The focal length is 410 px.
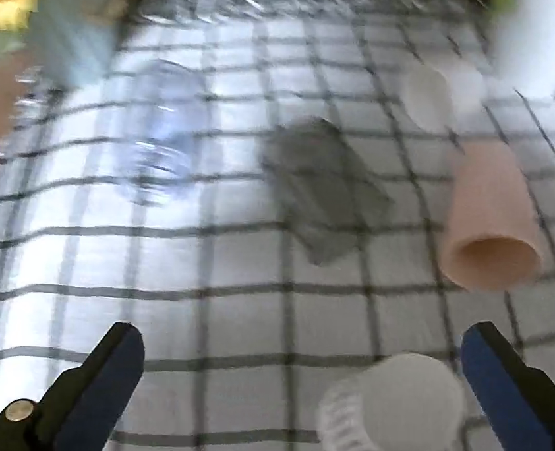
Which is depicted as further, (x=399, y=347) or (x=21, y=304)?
(x=21, y=304)

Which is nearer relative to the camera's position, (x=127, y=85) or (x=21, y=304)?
(x=21, y=304)

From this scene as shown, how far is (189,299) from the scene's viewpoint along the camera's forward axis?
291 millimetres

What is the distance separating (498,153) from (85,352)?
0.354m

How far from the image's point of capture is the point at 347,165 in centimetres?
31.1

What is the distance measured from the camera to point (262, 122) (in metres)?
0.381

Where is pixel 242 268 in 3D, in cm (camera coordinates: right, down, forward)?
(-2.6, 3.2, 30.3)

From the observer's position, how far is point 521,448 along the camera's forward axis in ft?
0.217

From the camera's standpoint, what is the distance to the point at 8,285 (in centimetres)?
29.5

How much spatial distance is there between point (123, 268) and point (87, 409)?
24.0cm

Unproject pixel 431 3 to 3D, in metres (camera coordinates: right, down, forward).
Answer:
(0.213, -0.312, 0.478)

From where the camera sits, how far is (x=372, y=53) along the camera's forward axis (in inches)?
17.22

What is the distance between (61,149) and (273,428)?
0.332 m

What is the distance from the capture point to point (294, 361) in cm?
26.5

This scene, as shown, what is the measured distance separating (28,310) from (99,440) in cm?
26.2

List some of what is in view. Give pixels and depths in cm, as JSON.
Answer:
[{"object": "pink cup", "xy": [492, 221], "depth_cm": 23.9}, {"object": "white pot", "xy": [548, 30], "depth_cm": 31.9}, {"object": "grey cup", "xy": [324, 188], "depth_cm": 30.3}, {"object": "white ribbed cup", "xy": [390, 415], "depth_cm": 16.2}, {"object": "pale vase", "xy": [74, 27], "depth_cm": 35.1}, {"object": "checked tablecloth", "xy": [209, 293], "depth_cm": 29.3}]

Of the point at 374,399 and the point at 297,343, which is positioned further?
the point at 297,343

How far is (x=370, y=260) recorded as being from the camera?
0.992ft
